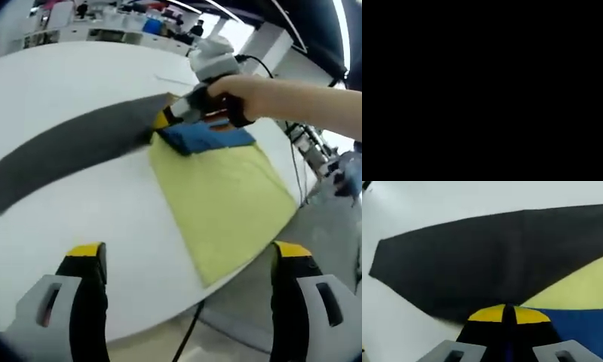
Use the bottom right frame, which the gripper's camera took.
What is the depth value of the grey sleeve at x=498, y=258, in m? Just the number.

0.149

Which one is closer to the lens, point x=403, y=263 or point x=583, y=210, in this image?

point x=583, y=210

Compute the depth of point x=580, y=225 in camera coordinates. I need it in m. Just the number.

0.119

